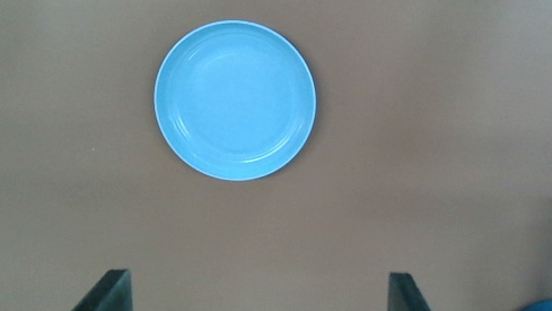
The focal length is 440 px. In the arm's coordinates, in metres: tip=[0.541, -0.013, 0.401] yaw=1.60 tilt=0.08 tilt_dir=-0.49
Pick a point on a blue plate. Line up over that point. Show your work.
Blue plate: at (235, 100)
Where the gripper would land: (293, 113)
Gap right in the image ≈ -0.074 m
Gap up in the image ≈ 0.018 m
Image right, in the arm's axes = (cos(yaw), sin(yaw)) = (cos(1.60), sin(1.60)) = (-0.029, 1.000)
Image up, in the arm's axes = (-sin(yaw), cos(yaw)) = (-1.000, -0.029)
Move = gap right × image right + gap up × image up = -0.074 × (-0.029, 1.000) + 0.018 × (-1.000, -0.029) = (-0.016, -0.075) m
New position = tip + move = (0.541, -0.013) + (-0.016, -0.075) = (0.525, -0.088) m
Distance to move = √((-0.016)² + (-0.075)²) = 0.077 m
Already lined up (within 0.02 m)? 0.077 ≥ 0.02, so no
